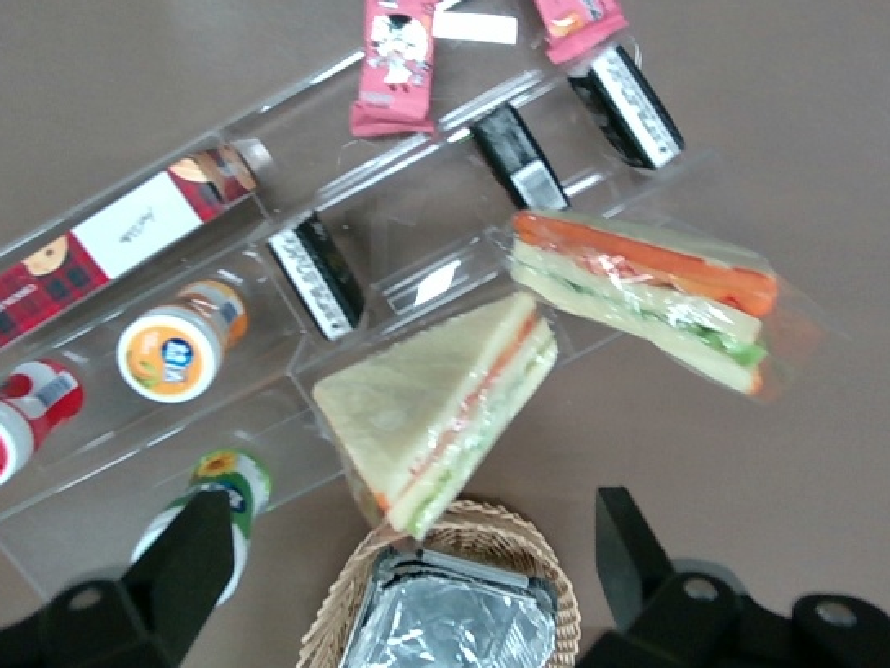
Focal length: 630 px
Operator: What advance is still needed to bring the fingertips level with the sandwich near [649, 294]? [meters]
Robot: I'd say 0.158 m.
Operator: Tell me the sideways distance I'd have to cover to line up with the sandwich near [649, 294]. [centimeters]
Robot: My estimate is 10.2 cm to the right.
